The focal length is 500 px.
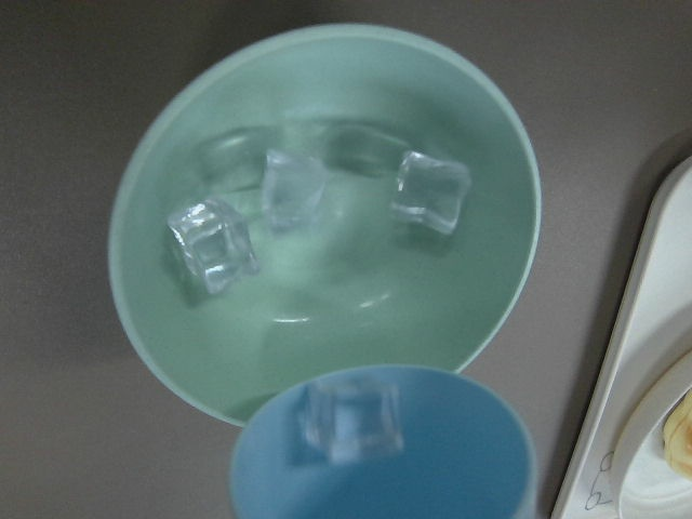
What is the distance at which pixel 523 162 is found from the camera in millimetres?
177

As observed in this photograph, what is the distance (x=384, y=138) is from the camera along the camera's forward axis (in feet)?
0.62

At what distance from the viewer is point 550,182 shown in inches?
9.16

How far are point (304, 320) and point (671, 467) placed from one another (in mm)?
304

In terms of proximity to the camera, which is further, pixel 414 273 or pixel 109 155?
pixel 414 273

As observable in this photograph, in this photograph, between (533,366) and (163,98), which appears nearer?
(163,98)

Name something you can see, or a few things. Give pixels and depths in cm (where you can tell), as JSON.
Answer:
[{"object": "cup", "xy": [433, 465]}, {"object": "bowl", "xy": [454, 303], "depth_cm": 20.8}]

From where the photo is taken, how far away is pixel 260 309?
0.21 m

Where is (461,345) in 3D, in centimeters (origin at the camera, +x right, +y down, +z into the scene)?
(4.7, 3.4, 20.5)

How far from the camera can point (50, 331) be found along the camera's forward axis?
0.633 feet

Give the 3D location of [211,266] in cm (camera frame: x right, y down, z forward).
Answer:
(-5.1, 0.2, 18.9)

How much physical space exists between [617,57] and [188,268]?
198mm

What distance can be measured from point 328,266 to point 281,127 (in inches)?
2.42

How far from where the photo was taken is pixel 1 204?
0.17 m

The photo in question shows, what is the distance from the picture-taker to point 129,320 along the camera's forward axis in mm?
148

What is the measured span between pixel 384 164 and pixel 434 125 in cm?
2.5

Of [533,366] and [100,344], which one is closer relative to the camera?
[100,344]

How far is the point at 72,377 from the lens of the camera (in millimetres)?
205
